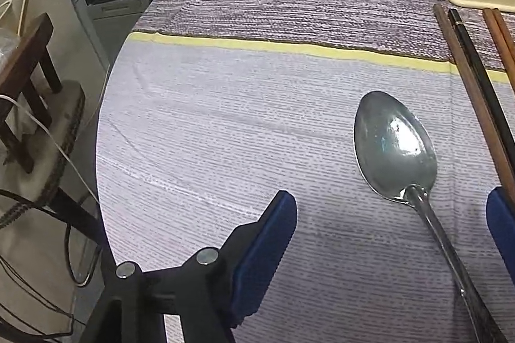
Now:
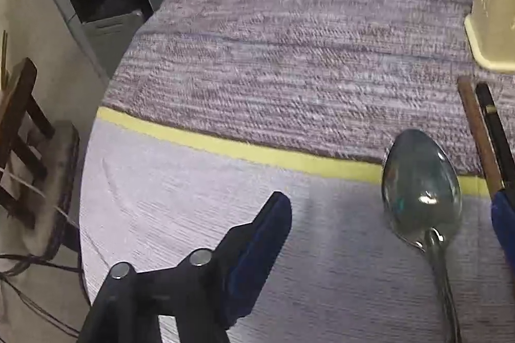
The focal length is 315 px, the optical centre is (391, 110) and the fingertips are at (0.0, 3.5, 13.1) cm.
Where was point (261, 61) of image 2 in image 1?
out of view
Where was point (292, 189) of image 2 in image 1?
[304, 65]
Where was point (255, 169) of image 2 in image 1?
[274, 55]
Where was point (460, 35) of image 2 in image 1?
out of view
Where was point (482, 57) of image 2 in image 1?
out of view
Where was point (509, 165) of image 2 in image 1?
[475, 58]
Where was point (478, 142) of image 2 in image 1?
[449, 43]
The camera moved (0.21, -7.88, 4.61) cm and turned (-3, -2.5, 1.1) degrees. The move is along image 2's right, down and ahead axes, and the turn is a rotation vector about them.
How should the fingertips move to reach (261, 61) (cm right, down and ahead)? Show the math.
Same point in image 1: out of view, so can't triangulate
Estimated depth ≈ 20.9 cm
Right of the camera ≈ -9.3 cm
Down from the camera ≈ -3.5 cm
Offset = (right, down, depth) - fingertips = (-9.3, -3.5, 20.9) - (0.0, 3.5, 13.1) = (-9.3, -7.0, 7.8) cm
Is that point where the fingertips would close? no
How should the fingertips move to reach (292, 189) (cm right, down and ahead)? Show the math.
Same point in image 1: (304, 65)
Lens distortion: small
Without the rotation = (304, 65) rotated by (3, 2.5, -1.1) degrees = (317, 50)
Disparity in y = 50 - 189 = -139 px
Pixels from centre = 50 - 110 = -60 px
Depth = (focal length · move down - pixels from centre · move ahead) / disparity = (315 · (-7.88) - (-60) · 4.61) / (-139) = (-2482.2 - (-276.6)) / (-139) = -2205.6 / (-139) = 15.9 cm
Right of the camera ≈ -5.2 cm
Down from the camera ≈ 4.2 cm
Offset = (right, down, depth) - fingertips = (-5.2, 4.2, 15.9) - (0.0, 3.5, 13.1) = (-5.2, 0.7, 2.8) cm
Is that point where the fingertips would close? no
